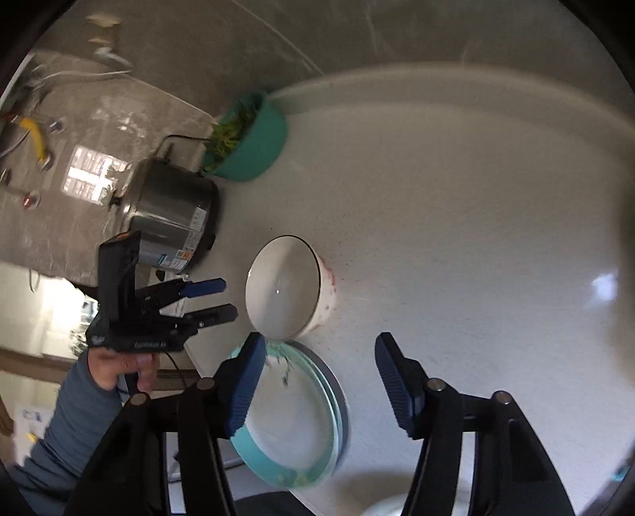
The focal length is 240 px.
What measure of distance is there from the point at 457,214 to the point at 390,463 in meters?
0.270

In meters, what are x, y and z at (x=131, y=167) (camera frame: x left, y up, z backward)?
(0.506, 0.290, -0.467)

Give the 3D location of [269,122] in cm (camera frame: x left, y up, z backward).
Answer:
(8.6, 26.9, -36.4)

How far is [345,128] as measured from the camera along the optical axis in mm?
324

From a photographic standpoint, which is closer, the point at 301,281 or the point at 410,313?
the point at 410,313

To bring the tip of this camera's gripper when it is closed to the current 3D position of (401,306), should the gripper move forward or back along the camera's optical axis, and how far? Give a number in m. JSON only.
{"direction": "forward", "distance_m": 0.102}

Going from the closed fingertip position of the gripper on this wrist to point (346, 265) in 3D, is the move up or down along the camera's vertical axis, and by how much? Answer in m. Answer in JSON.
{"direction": "up", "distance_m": 0.047}

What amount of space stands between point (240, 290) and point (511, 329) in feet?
1.253

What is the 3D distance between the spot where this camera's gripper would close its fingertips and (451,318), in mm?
141

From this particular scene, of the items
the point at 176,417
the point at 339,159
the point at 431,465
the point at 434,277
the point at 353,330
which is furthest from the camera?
the point at 339,159

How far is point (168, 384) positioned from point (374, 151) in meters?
1.693

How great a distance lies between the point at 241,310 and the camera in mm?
381

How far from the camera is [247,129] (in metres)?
0.367

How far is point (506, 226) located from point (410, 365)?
0.189 m

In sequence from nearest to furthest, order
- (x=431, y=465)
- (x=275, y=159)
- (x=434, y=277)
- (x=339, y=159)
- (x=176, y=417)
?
1. (x=431, y=465)
2. (x=176, y=417)
3. (x=434, y=277)
4. (x=339, y=159)
5. (x=275, y=159)

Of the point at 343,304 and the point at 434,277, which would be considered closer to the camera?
the point at 434,277

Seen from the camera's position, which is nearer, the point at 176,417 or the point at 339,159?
the point at 176,417

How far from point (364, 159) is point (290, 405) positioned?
12.98 inches

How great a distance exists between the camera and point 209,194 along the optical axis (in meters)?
0.466

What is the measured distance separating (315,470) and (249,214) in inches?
16.45

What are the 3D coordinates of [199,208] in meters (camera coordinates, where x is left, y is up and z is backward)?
(0.243, 0.135, -0.443)

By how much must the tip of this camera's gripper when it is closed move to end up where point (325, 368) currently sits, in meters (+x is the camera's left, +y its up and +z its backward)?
(-0.007, -0.067, -0.124)

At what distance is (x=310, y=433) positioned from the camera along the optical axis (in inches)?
9.59

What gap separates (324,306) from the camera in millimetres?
256

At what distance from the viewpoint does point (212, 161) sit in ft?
1.324

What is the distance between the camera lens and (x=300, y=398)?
26.2 cm

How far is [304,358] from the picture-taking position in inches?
9.83
